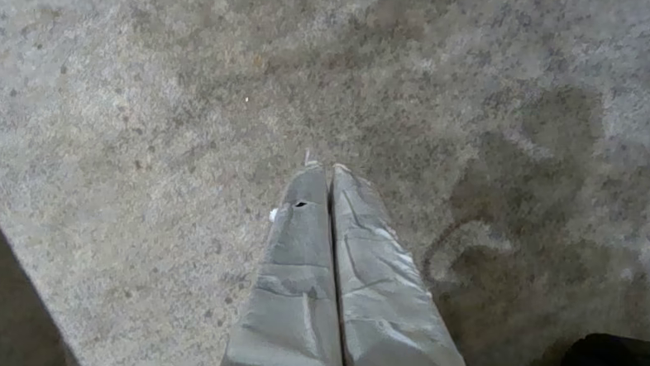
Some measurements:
the surface at x=37, y=105 to the surface at x=142, y=272 straight line (centimeters): 18.9
d(the surface at x=85, y=181, the surface at x=424, y=53) (centimeters): 34.6
the surface at x=142, y=272 depth value (centimeters): 51.7
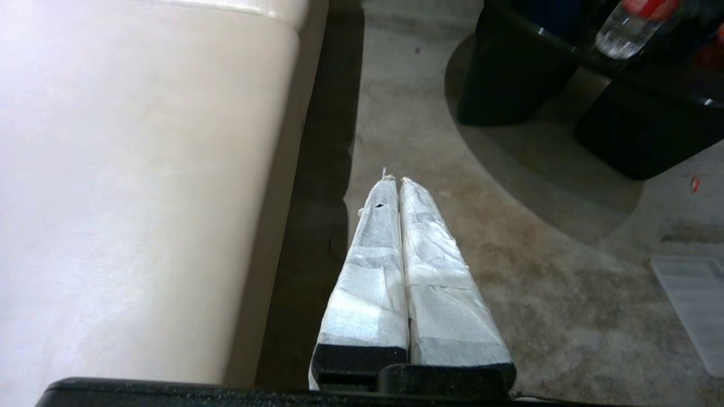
the surface at x=285, y=155 to the surface at x=264, y=210 straight line (centimeters): 13.9
d(the surface at x=248, y=15, the surface at x=534, y=377) (centimeters): 80.7
the surface at x=534, y=377 depth value (centimeters): 71.4
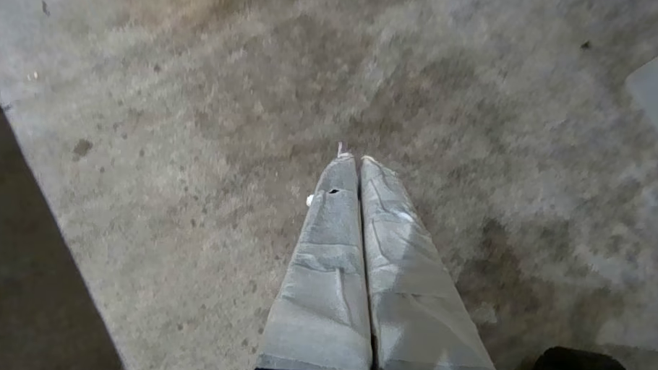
the surface at x=552, y=69 to the surface at x=628, y=96 straight line (centimeters): 11.2
d(the surface at x=29, y=95, the surface at x=588, y=60) (centimeters): 74.6
the surface at x=552, y=69 depth value (centimeters): 64.9
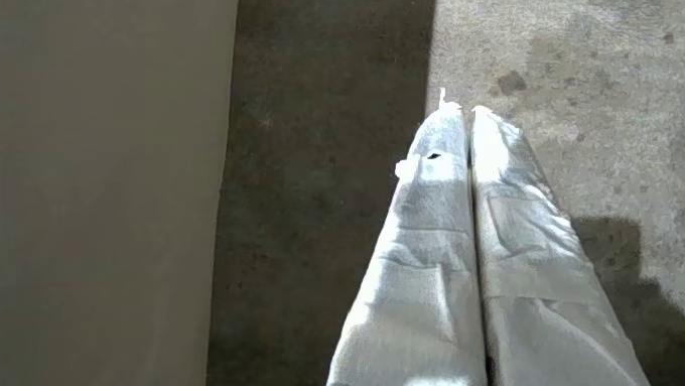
the surface at x=635, y=45 to the surface at x=682, y=254 straight line (centimeters): 18.5
d(the surface at x=248, y=262, the surface at x=639, y=312) (centimeters): 34.3
the surface at x=630, y=5 depth value (centimeters): 52.6
